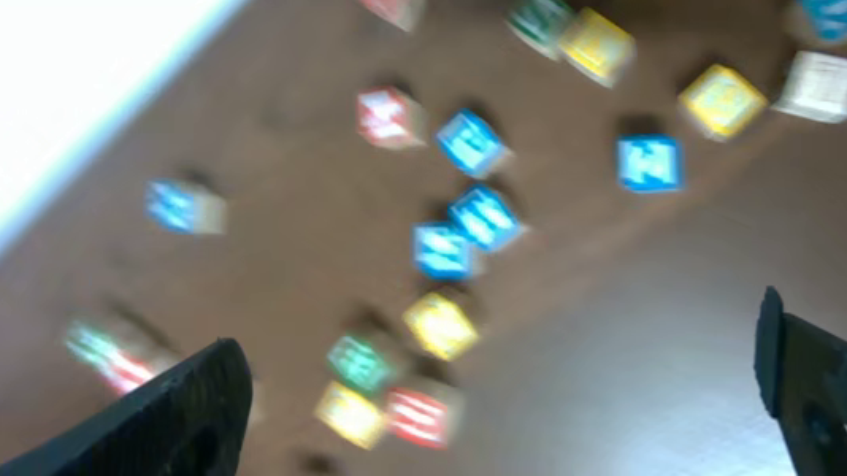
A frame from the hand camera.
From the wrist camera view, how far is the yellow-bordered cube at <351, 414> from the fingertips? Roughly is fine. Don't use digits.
Eleven inches.
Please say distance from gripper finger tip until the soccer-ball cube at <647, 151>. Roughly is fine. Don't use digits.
Nine inches.
